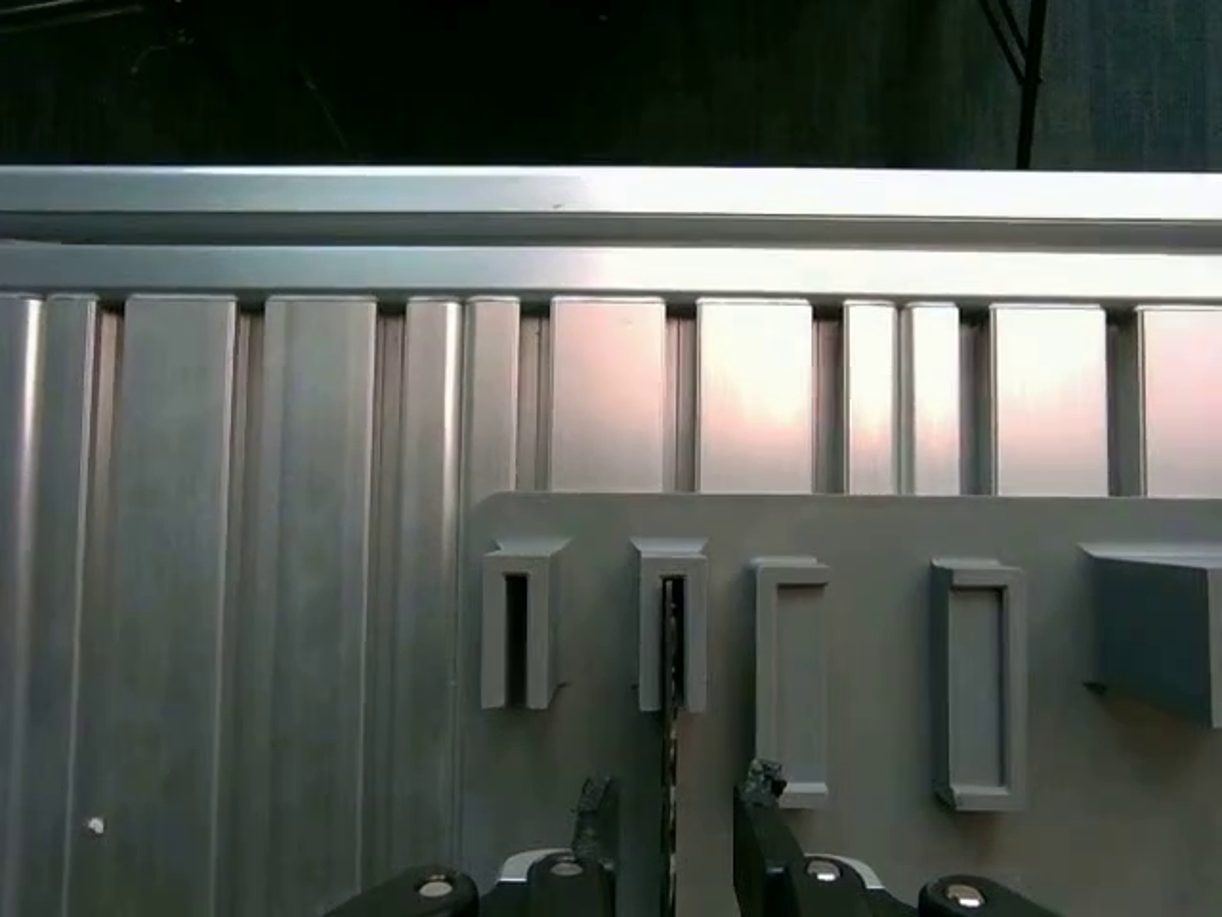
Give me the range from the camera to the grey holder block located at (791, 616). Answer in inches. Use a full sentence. The grey holder block located at (791, 616) sits 7 in from the camera.
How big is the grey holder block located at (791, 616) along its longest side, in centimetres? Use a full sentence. Physically, the grey holder block located at (791, 616) is about 6 cm in length.
